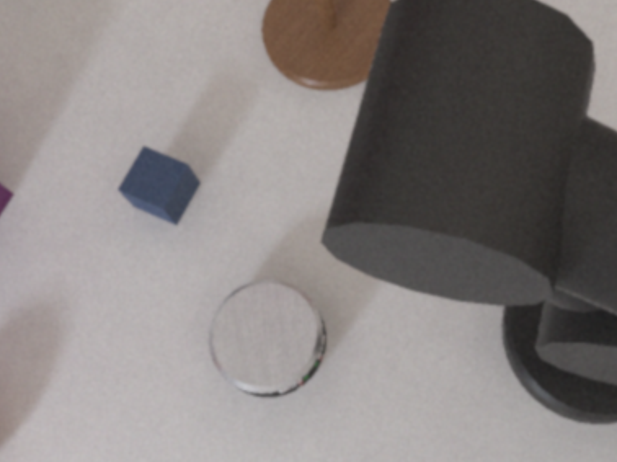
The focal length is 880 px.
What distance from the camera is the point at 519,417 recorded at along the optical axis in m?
0.657

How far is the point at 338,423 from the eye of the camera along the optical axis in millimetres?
674

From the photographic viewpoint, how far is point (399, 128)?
371mm

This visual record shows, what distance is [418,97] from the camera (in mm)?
372

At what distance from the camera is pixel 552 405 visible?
2.063 feet
